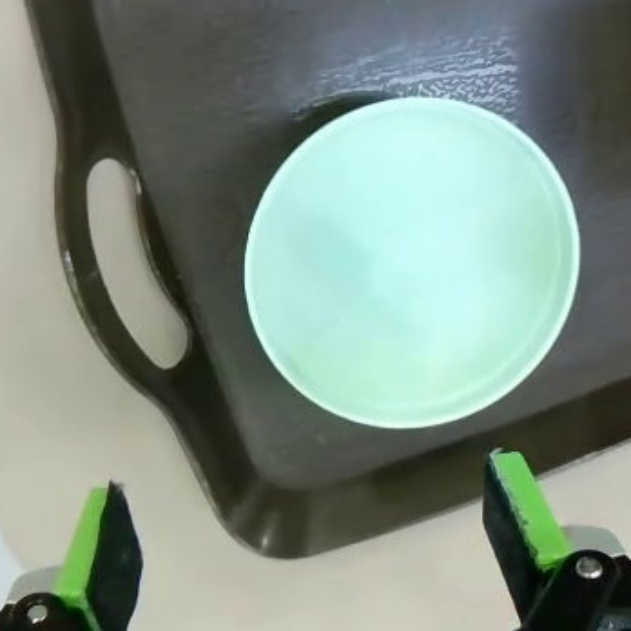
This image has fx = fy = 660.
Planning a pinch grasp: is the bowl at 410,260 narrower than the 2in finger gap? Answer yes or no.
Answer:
No
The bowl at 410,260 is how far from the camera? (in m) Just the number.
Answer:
0.248
